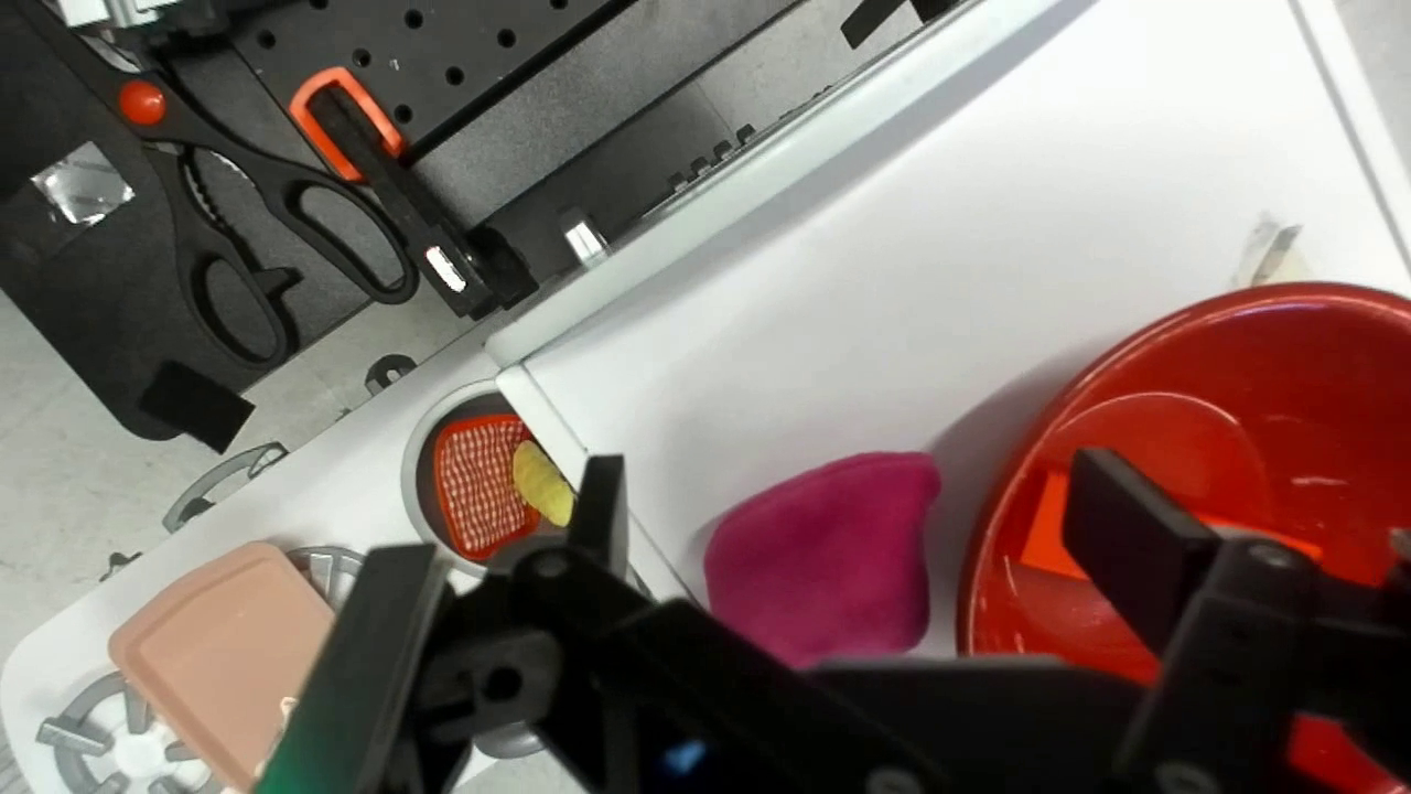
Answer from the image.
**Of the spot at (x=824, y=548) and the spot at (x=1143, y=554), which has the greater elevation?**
The spot at (x=1143, y=554)

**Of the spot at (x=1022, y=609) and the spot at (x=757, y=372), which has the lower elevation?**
The spot at (x=757, y=372)

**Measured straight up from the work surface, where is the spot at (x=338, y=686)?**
15.4cm

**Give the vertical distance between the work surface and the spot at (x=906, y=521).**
1.9cm

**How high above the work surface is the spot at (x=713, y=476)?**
0.0cm

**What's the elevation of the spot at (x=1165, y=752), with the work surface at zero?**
17.3cm

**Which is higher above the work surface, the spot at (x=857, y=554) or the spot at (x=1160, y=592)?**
The spot at (x=1160, y=592)

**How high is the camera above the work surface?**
23.5cm

